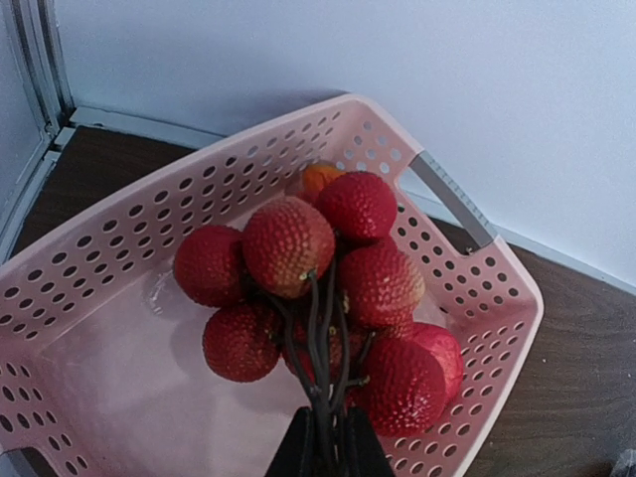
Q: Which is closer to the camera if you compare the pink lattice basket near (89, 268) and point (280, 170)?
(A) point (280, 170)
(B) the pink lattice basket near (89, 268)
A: B
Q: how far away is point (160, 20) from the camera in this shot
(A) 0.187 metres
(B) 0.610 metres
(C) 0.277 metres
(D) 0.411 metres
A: A
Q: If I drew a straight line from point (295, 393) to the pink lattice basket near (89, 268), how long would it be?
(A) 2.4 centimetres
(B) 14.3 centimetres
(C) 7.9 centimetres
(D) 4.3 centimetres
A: B
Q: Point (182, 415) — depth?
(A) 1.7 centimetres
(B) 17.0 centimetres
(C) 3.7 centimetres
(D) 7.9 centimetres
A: B
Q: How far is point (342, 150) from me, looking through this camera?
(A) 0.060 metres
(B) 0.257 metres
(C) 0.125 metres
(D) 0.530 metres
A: B
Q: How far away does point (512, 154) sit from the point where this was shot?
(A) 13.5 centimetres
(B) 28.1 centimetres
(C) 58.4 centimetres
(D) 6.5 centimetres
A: B
